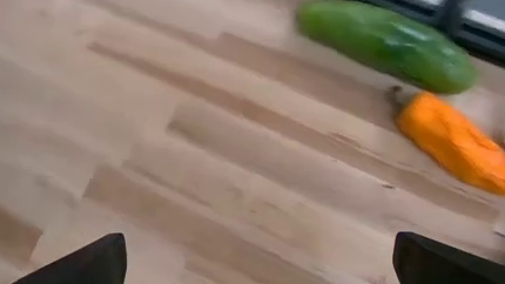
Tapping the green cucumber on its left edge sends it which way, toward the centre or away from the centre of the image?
Away from the centre.

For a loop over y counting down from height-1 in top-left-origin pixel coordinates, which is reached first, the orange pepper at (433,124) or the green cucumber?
The orange pepper.

